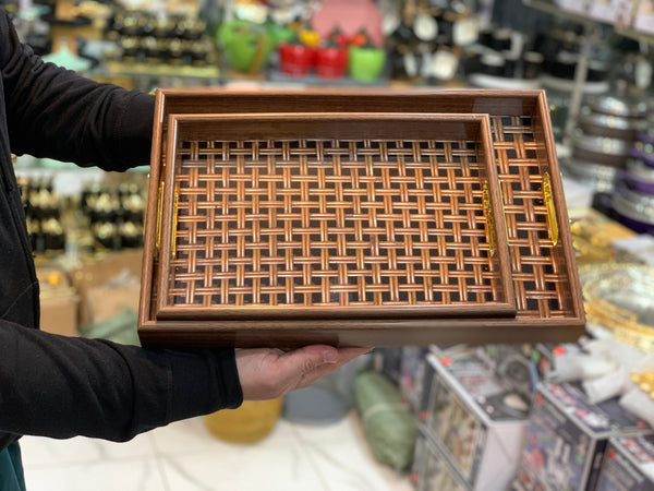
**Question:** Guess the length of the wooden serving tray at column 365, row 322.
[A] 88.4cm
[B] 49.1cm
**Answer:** B

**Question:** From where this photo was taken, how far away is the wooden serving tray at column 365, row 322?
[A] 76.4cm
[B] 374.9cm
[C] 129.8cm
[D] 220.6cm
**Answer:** C

